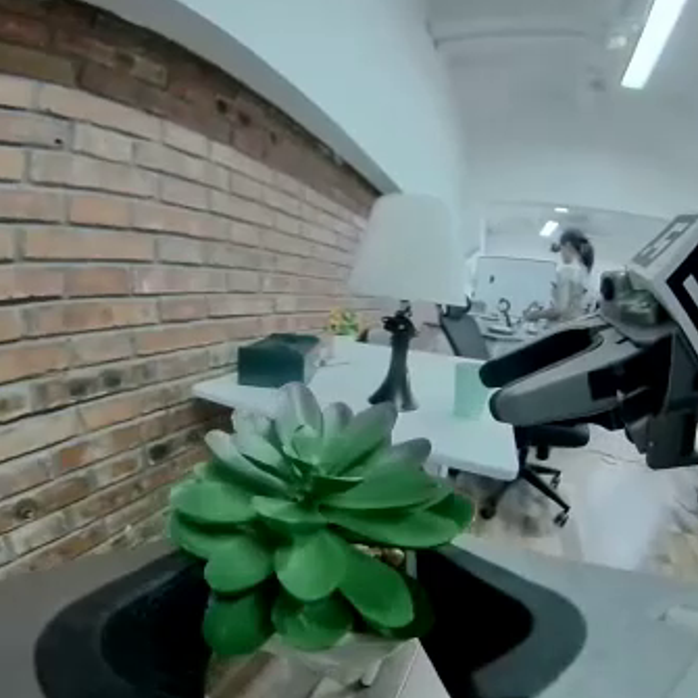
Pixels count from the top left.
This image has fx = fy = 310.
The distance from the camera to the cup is 520 mm.
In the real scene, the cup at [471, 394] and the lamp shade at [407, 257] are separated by 260 mm, point to point.
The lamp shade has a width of 153 mm.
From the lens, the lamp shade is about 453 mm away.
